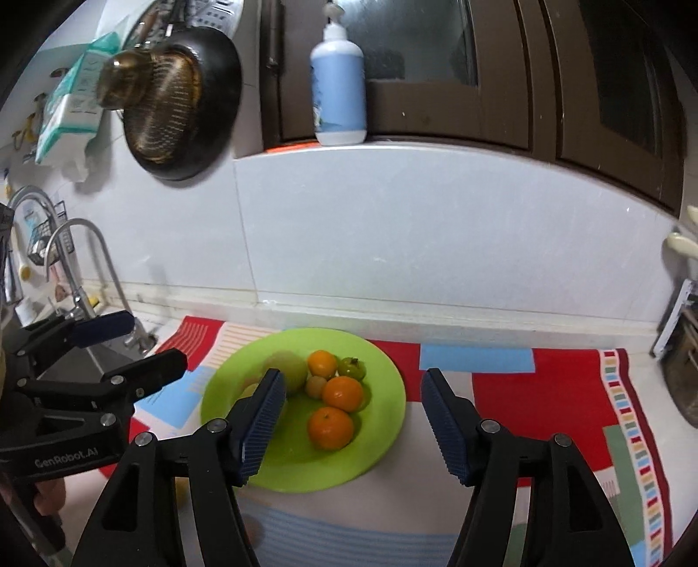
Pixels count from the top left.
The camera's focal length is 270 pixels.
From where the picture was taken, the spot at 240,145 is about 0.28 meters away.
Of the spot at 135,243 and the spot at 371,366, the lower depth value goes to the spot at 371,366.
The spot at 508,279 sits 0.29 meters from the camera.
The spot at 391,97 lies at a distance from the spot at 396,376 of about 0.34 meters.
